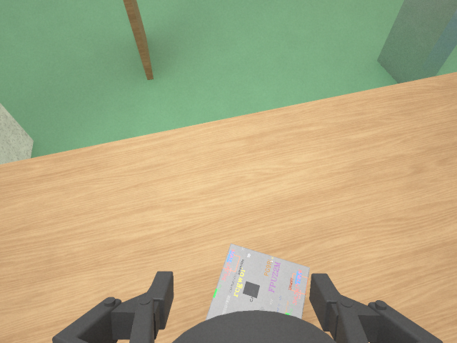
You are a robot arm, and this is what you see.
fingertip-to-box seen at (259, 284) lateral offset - Right by 2.0 cm.
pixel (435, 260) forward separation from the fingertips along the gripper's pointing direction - 16.4 cm.
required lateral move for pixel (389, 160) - Right.
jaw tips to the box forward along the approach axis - 8.4 cm.
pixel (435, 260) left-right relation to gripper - Right.
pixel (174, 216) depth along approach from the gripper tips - 21.5 cm.
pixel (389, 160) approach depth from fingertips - 27.0 cm.
